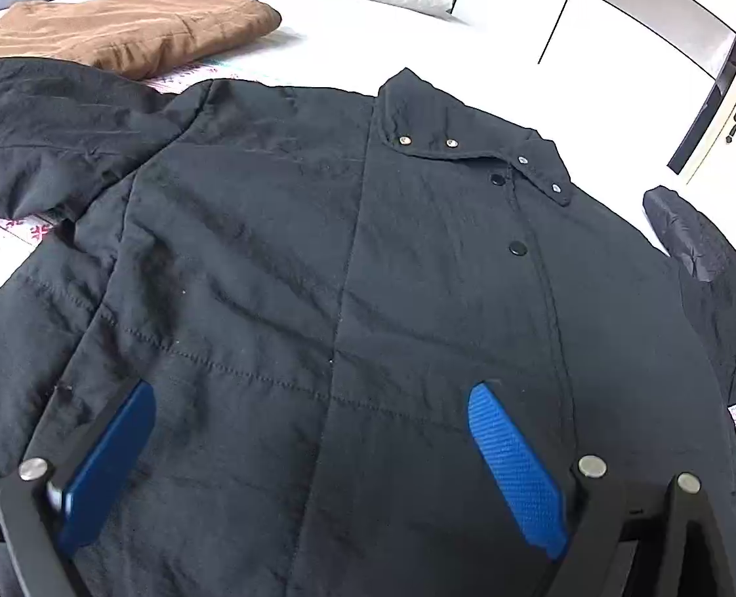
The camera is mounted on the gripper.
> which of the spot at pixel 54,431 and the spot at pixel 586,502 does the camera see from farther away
the spot at pixel 54,431
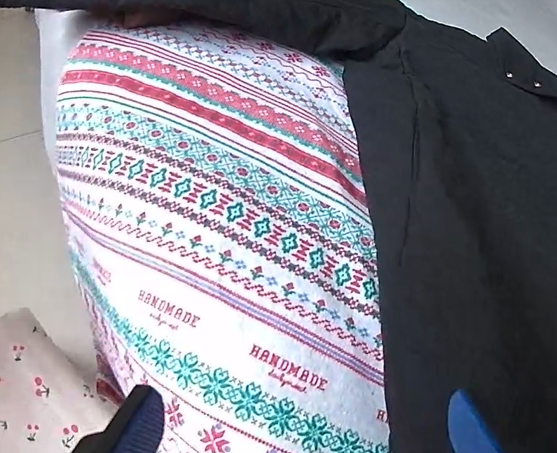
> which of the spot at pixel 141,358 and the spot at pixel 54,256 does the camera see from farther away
the spot at pixel 54,256
